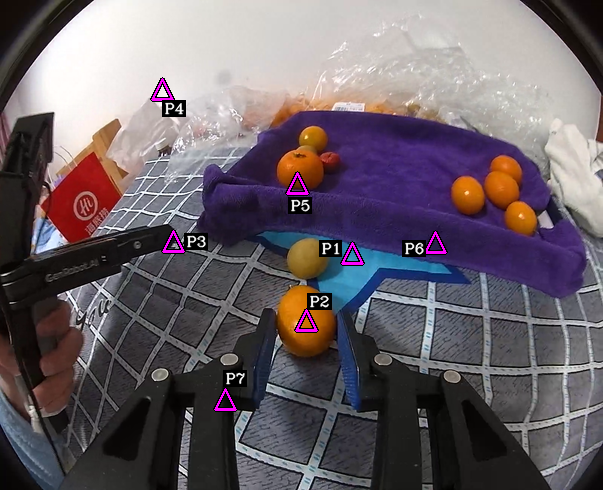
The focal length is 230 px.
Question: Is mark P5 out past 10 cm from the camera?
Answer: Yes.

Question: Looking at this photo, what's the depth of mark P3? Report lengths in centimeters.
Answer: 16.0

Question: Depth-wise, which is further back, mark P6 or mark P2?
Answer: mark P6

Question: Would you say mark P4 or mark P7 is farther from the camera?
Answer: mark P4

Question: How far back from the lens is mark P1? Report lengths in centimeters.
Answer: 16.3

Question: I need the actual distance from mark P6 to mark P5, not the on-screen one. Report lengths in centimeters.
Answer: 12.4

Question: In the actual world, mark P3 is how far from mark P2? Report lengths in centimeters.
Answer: 12.4

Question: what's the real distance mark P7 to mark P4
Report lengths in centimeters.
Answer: 76.4

